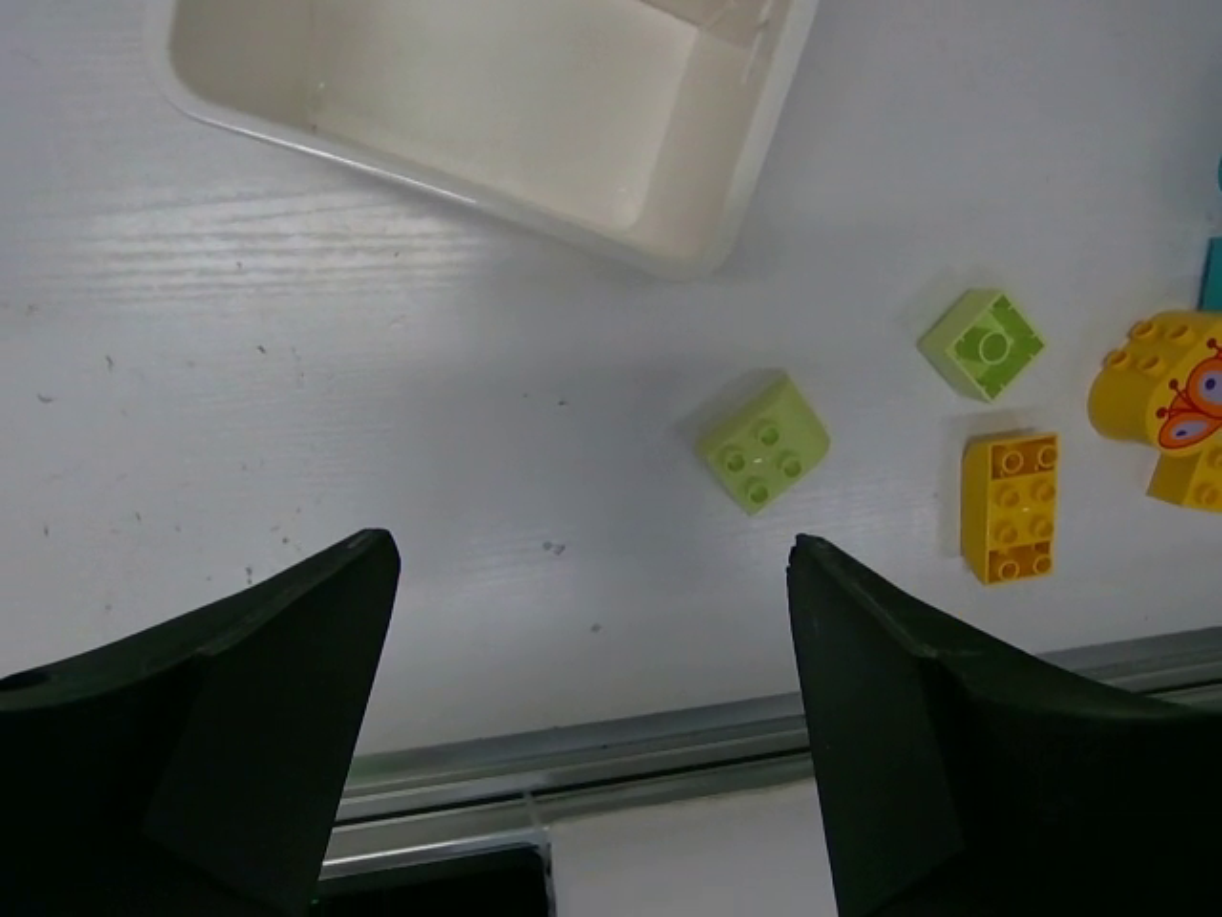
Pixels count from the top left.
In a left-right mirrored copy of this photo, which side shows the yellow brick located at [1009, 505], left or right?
Left.
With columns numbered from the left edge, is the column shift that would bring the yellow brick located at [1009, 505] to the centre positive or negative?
Negative.
